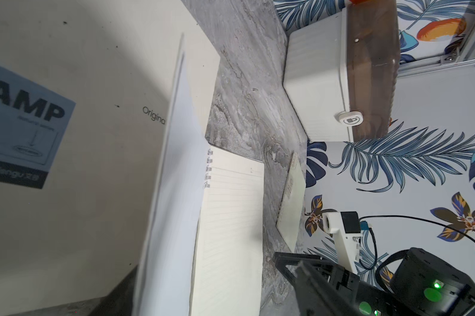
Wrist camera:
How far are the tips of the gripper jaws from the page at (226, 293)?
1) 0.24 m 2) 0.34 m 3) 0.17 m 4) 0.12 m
1)
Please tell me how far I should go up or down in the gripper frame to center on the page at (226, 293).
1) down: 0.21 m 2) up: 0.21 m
1)
